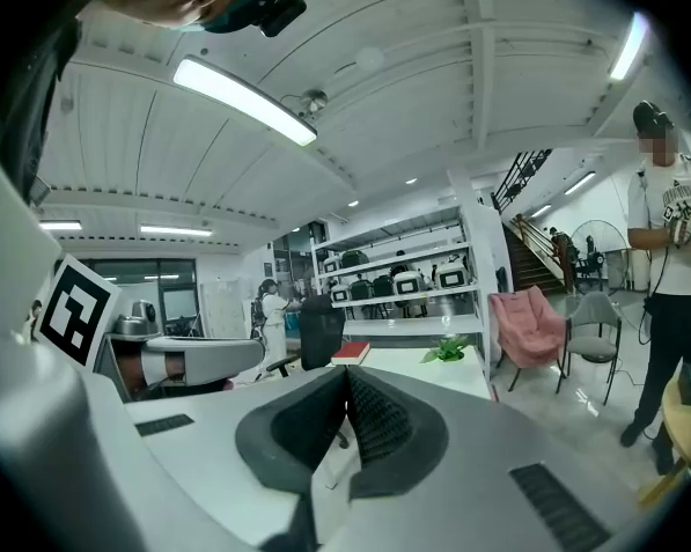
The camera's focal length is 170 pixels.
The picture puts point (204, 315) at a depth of 11.2 ft.
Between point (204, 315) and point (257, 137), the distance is 12.9 ft.
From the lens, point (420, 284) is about 5.8 ft away.
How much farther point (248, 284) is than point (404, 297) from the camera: 8.3 ft.
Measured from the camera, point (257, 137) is 4.9 ft away.
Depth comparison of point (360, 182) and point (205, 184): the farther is point (360, 182).
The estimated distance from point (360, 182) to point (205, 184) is 7.7 ft.
